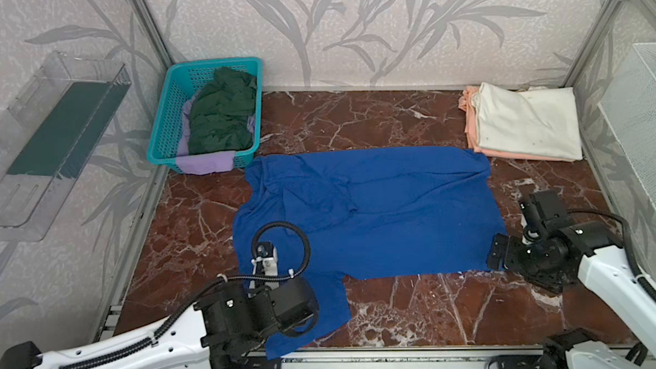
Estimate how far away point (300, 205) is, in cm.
97.0
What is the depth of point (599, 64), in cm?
114.3
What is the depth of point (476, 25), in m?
1.120
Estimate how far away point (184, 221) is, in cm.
96.1
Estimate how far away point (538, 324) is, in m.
0.820
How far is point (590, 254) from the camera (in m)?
0.557
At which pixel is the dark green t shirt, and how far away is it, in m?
(221, 112), 1.087 m
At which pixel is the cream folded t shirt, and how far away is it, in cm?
(538, 123), 109.8 cm
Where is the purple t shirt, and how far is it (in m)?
(200, 164), 0.945 m
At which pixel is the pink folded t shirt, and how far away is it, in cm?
(470, 97), 116.7 cm
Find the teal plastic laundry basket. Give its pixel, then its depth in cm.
(181, 80), 117.7 cm
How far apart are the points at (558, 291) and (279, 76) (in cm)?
91.7
